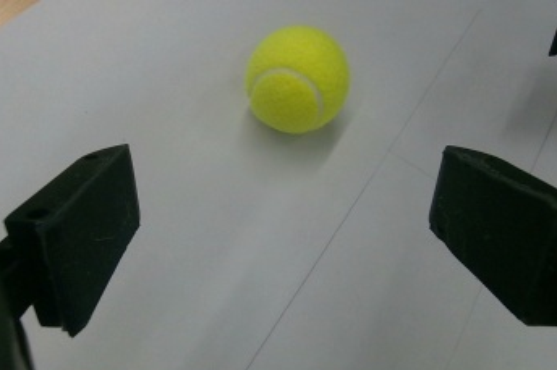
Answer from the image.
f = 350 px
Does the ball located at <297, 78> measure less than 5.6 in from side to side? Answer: yes
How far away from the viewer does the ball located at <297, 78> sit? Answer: 19.7 cm
